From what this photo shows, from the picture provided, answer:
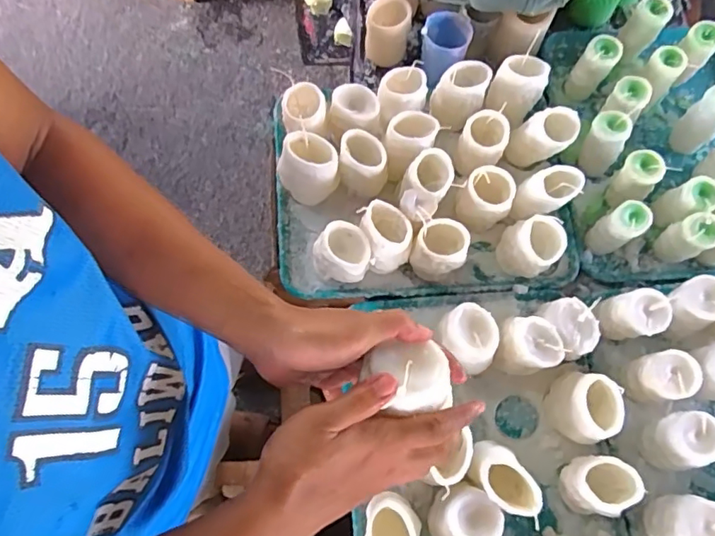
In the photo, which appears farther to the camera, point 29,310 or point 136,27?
point 136,27

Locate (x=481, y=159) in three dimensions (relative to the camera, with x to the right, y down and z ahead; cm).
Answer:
(17.6, -15.4, 75.5)

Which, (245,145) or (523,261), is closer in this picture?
(523,261)

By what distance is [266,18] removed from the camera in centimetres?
167.6

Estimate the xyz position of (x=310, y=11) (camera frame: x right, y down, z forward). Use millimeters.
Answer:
(-127, -700, 1451)

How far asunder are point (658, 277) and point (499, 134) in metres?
0.320

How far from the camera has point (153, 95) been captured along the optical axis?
63.03 inches

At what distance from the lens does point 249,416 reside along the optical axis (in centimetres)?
132.3

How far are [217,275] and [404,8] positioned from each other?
59.5cm

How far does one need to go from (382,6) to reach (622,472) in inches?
27.98

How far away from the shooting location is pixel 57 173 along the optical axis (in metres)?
0.390

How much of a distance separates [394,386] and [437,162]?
0.422m

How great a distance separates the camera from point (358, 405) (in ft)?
1.226

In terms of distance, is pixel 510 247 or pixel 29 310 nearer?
pixel 29 310

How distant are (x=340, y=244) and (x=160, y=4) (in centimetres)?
138.5

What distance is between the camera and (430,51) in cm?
79.7

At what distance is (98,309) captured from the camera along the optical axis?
14.21 inches

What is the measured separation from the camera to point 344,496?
388 millimetres

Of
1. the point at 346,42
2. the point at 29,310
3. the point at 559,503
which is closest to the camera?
the point at 29,310

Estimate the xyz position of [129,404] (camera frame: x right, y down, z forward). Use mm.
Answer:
(-163, 98, 381)

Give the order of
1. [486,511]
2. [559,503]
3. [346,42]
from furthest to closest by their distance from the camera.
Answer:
[346,42]
[559,503]
[486,511]

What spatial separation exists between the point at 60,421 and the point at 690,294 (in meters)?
0.701

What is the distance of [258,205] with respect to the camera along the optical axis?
1523mm
